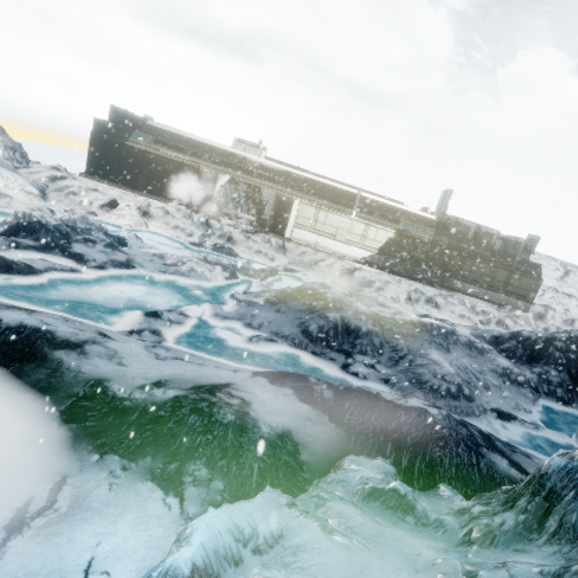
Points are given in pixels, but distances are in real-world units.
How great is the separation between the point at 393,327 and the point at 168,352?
8.60 metres

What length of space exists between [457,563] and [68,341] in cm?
885

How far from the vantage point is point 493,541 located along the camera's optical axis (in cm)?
499

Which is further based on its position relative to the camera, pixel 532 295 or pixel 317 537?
pixel 532 295

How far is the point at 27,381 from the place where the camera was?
878 cm

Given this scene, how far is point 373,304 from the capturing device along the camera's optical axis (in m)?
24.2

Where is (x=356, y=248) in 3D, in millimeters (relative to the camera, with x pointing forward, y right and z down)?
(31475, 4861, -2753)

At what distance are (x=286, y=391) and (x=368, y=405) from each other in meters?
1.93

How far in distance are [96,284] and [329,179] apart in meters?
25.1

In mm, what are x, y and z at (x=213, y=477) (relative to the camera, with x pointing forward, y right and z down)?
(6970, -1197, 3036)

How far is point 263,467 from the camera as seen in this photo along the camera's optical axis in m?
7.42

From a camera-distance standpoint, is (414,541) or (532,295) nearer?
(414,541)

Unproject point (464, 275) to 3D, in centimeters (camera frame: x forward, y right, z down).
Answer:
(3097, 1262, -88)

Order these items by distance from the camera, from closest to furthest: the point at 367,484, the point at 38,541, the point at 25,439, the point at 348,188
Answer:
the point at 38,541 < the point at 367,484 < the point at 25,439 < the point at 348,188

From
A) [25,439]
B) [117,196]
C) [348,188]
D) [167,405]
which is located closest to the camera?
[25,439]

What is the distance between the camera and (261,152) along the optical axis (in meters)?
36.6

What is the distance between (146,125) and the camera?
34214mm

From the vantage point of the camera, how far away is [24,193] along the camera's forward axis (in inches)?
962

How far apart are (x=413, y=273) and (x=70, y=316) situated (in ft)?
78.6

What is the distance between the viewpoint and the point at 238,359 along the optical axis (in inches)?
513

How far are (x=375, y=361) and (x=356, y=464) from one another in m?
6.86

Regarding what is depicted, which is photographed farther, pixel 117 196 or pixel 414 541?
pixel 117 196

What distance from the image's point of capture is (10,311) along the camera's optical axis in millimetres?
10797
